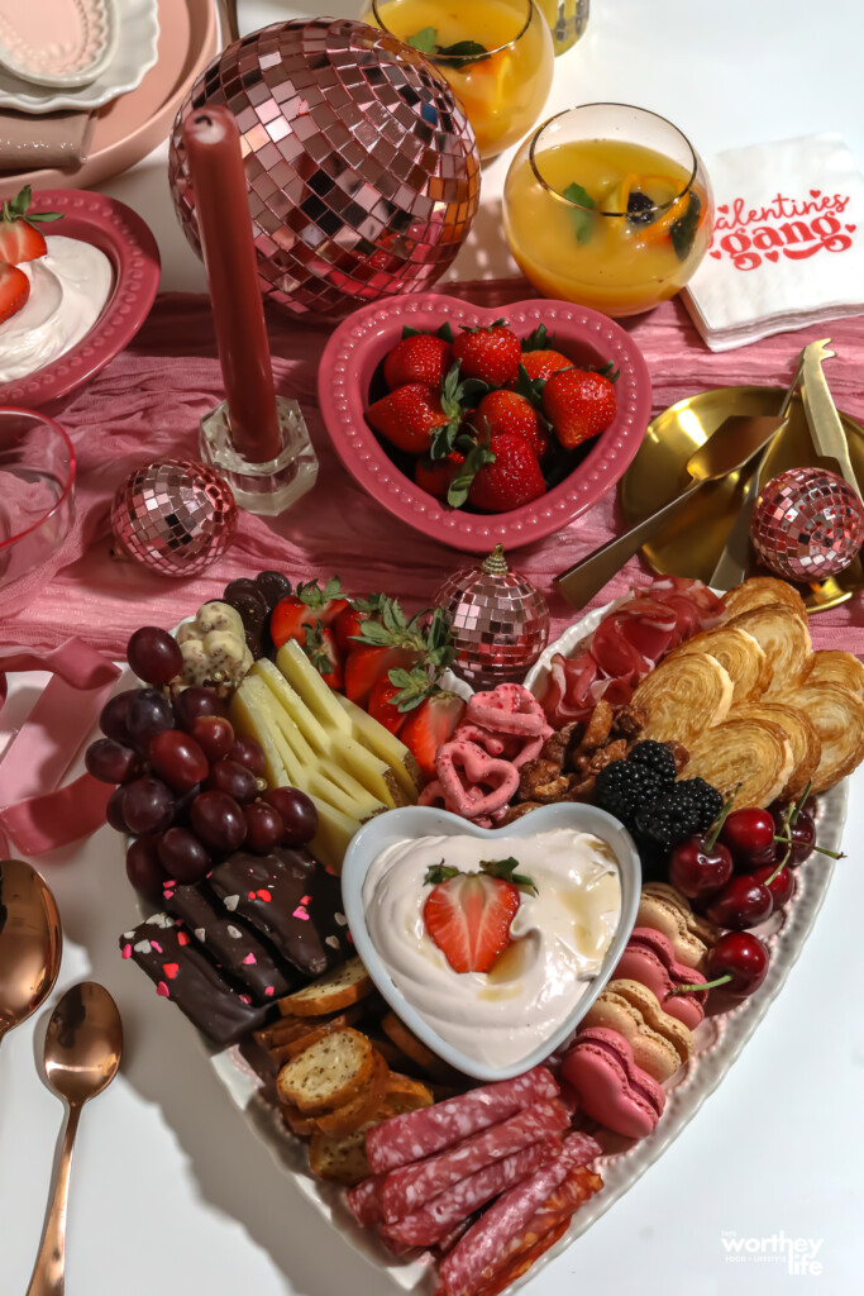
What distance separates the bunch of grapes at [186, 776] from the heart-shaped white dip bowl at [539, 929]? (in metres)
0.176

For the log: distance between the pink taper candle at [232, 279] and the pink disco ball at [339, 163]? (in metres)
0.135

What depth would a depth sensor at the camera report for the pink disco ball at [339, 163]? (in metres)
0.885

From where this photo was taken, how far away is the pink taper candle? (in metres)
0.789

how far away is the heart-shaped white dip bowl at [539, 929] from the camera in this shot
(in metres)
0.748

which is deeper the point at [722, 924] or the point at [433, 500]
point at [433, 500]

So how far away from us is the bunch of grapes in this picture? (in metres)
0.772

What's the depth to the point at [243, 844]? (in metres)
0.778

